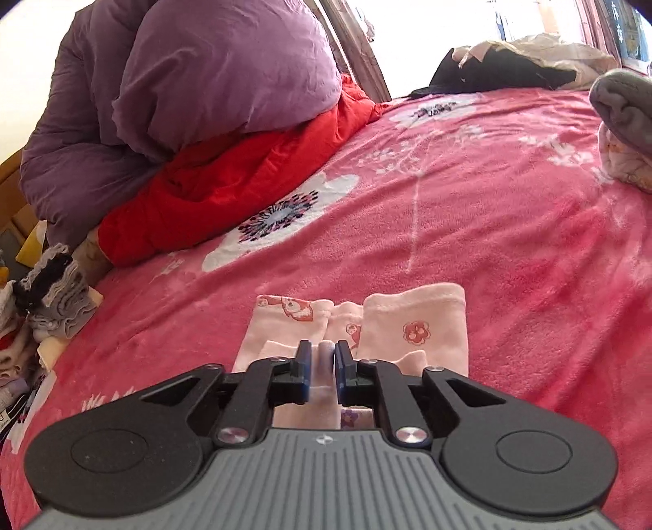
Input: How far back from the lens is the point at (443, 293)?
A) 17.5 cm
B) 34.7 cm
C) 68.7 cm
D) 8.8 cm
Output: A)
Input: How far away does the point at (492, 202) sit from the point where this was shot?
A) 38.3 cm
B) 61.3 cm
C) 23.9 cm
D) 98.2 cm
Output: C)
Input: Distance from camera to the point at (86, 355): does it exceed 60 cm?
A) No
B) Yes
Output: A)
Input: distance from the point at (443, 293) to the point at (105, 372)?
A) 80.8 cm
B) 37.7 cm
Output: B)
